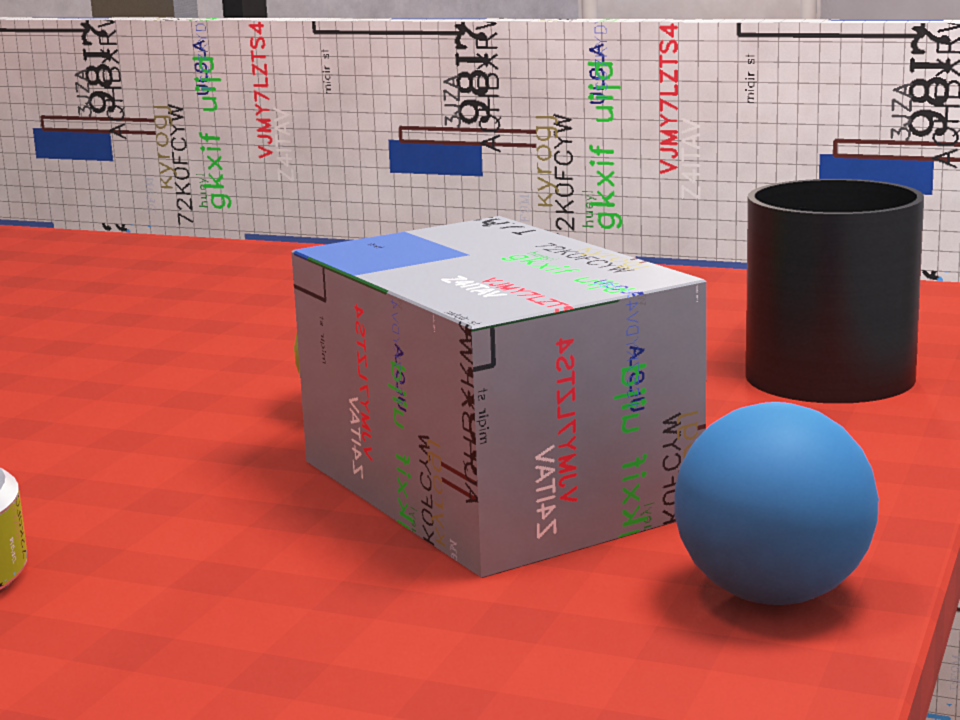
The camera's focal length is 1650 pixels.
Estimate, in the real 3D scene, the distance from the box at pixel [500, 385] to the ball at pixel [776, 503].
a: 0.179 m
b: 0.308 m
c: 0.104 m
=> c
Estimate, in the real 3D scene, the distance from pixel [514, 389] to the mug at pixel [833, 289].
a: 0.220 m
b: 0.401 m
c: 0.730 m
d: 1.329 m
=> a
Estimate, in the real 3D scene, the distance from pixel [750, 129] to pixel [423, 15].
a: 3.134 m
b: 1.441 m
c: 0.662 m
=> a
Estimate, in the real 3D scene, the distance from pixel [408, 367] to pixel [546, 340].
a: 0.057 m
b: 0.192 m
c: 0.105 m
d: 0.352 m
=> a
Estimate, in the real 3D scene, the distance from pixel [116, 170] to pixel [94, 93].
a: 0.066 m
b: 0.108 m
=> a
Where along the depth axis is the box at pixel [500, 385], counting from the camera?
a: 0.560 m
b: 2.593 m
c: 1.205 m
=> a
Report the depth difference of pixel [423, 15] with respect to pixel [116, 170].
a: 5.673 m
b: 2.817 m
=> b
Which is the more distant of the mug at pixel [833, 289] and the ball at pixel [776, 503]?
a: the ball
b: the mug
=> b
